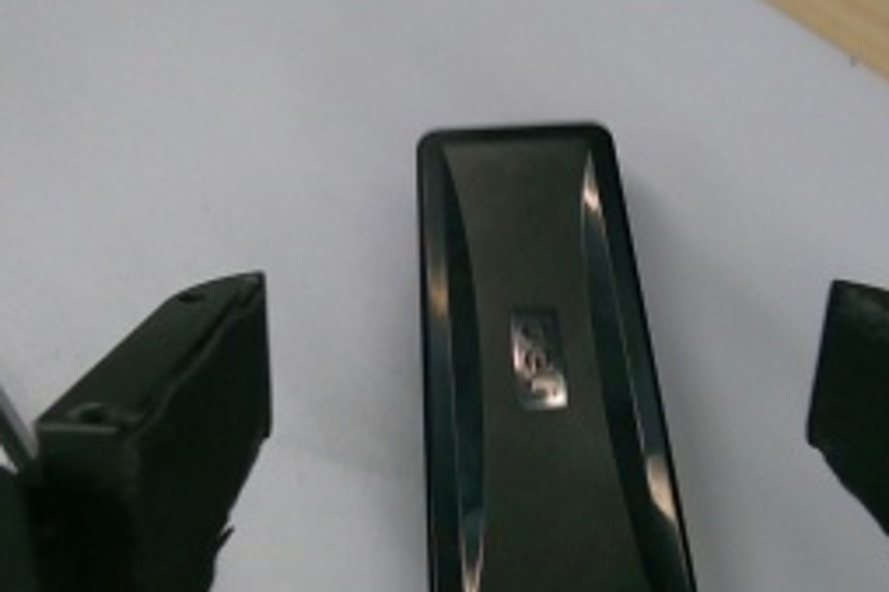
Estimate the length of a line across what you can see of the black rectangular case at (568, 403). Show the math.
Real size ≈ 4.6 cm
Endpoints: (430, 410), (661, 399)
Size in the image = √((661 - 430)² + (410 - 399)²) = 231 px
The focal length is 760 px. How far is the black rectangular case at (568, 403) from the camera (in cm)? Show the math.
Distance = focal length × real size / size in the image = 760 × 4.6 / 231 = 15.1 cm
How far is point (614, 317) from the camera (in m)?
0.162
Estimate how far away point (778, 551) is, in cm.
16.6
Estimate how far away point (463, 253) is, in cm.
17.0
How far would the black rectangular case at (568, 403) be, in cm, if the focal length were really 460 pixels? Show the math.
Distance = focal length × real size / size in the image = 460 × 4.6 / 231 = 9.2 cm
